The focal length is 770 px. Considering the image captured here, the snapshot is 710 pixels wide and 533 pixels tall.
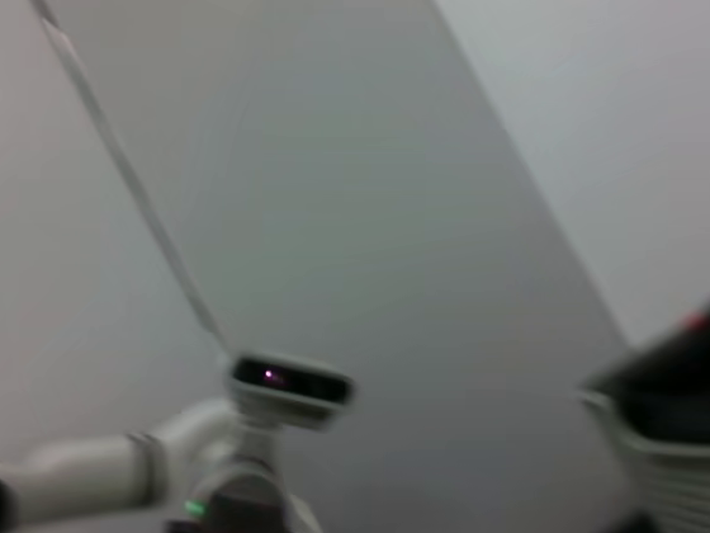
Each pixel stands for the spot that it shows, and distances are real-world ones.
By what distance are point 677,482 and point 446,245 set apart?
41.5cm

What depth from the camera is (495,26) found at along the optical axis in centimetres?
89.3

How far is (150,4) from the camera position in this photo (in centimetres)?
85.6

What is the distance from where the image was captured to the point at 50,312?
740 millimetres

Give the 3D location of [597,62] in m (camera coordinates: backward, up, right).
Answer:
(-0.794, 0.208, 0.248)

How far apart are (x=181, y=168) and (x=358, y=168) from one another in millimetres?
191

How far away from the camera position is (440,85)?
910mm

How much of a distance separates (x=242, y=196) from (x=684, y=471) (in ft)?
1.68

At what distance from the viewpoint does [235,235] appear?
801 millimetres

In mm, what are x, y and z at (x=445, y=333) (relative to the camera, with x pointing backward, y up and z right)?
(-826, -72, 98)

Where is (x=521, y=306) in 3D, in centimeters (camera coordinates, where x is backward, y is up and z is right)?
(-85.6, -4.5, 18.6)

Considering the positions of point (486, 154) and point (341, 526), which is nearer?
point (341, 526)

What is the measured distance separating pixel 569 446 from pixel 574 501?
0.190 ft

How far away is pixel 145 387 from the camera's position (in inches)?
29.14

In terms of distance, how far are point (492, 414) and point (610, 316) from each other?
7.38 inches

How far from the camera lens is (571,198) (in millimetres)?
881

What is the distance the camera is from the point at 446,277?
842 mm

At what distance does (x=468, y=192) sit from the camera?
876mm

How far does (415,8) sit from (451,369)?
0.44 meters

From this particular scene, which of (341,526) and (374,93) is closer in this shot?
(341,526)
